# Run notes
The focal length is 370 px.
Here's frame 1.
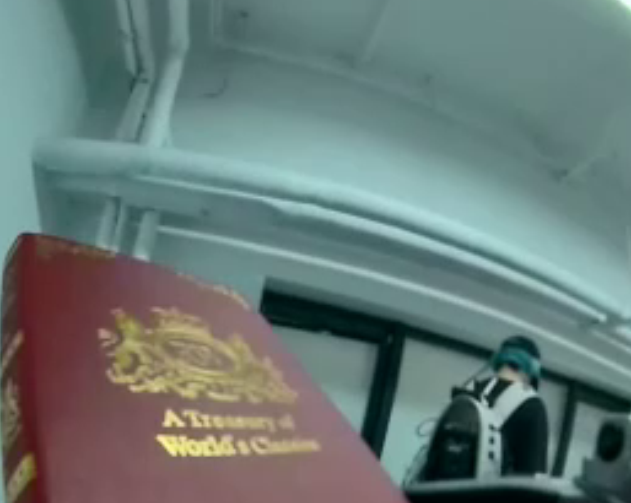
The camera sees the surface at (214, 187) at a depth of 1.6 metres.
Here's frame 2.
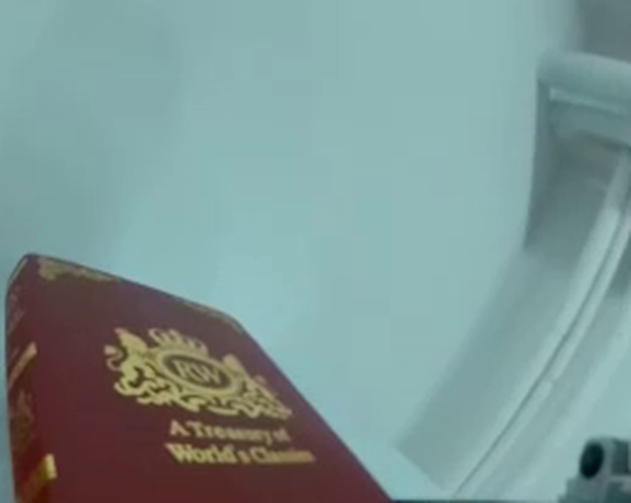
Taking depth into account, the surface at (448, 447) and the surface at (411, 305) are 0.7 metres apart.
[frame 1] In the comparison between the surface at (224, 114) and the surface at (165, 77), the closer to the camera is the surface at (165, 77).
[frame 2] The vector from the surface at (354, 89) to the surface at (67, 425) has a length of 0.8 metres.
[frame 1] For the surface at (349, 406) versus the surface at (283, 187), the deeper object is the surface at (349, 406).
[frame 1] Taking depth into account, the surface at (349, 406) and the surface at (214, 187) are 1.6 metres apart.
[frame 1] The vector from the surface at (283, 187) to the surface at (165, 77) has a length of 0.8 metres.
